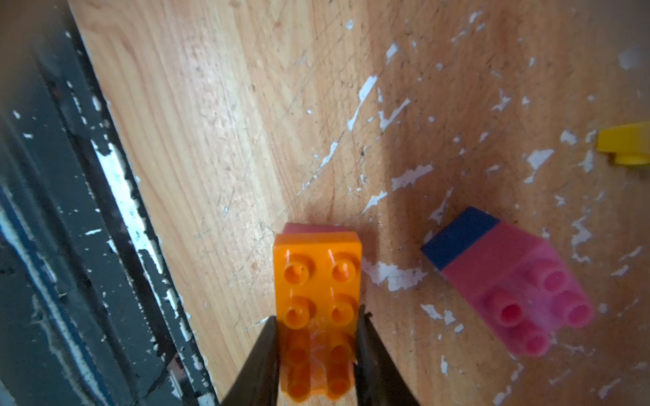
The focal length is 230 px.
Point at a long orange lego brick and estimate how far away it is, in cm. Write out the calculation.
Position in the image: (318, 281)
Edges: (276, 313), (358, 313)
Apparent size = 358 - 276 = 82 px
Real size: about 3.1 cm
Distance from the camera = focal length * real size / apparent size = 230 * 3.1 / 82 = 8.7 cm
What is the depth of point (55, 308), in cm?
12.0
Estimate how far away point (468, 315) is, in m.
0.125
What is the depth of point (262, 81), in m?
0.096
